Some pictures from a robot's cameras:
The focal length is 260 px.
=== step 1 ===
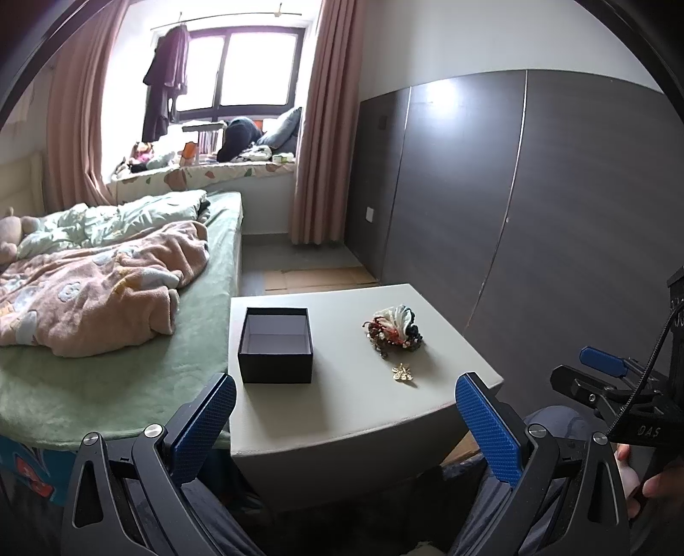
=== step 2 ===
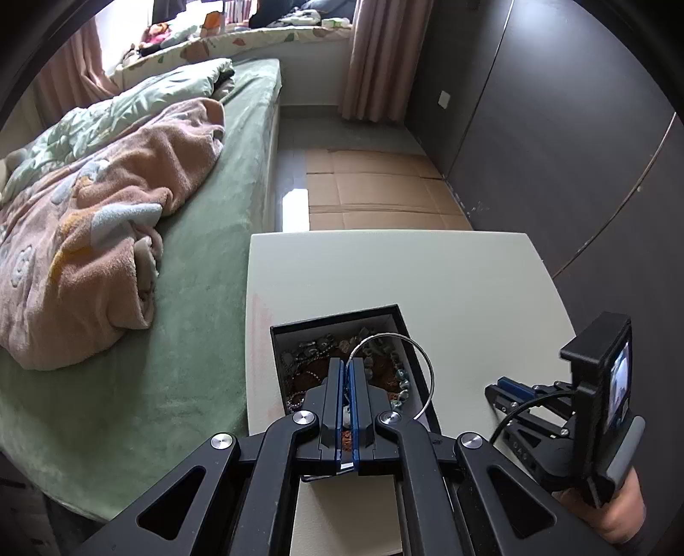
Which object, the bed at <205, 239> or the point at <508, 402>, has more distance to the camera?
The bed at <205, 239> lies farther out.
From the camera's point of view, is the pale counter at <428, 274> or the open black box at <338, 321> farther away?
Probably the pale counter.
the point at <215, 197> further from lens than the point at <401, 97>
no
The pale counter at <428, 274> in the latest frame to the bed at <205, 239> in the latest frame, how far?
That's roughly 10.9 in.
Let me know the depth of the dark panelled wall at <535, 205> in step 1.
About 23.1 in.
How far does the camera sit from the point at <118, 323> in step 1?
About 13.0 in.
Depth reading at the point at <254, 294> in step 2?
About 10.4 in.
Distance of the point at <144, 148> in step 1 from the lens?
66.8 in.
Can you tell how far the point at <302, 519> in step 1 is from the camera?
Approximately 18.5 in.
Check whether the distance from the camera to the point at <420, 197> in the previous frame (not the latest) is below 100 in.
yes
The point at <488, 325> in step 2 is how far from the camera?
Estimated at 10.8 in.
